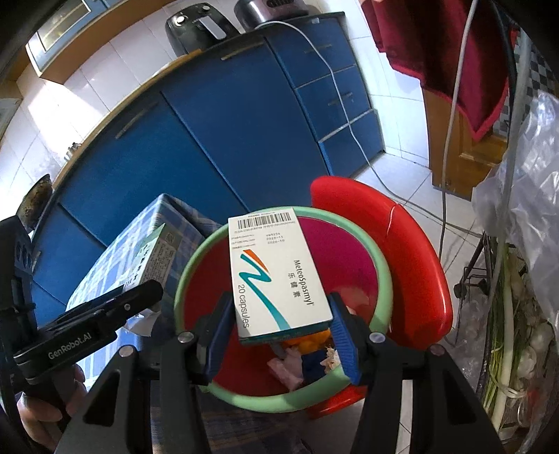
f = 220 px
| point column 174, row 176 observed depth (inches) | 23.0 |
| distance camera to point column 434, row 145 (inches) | 23.8 |
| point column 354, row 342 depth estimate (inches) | 3.0 |
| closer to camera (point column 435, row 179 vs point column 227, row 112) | point column 227, row 112 |
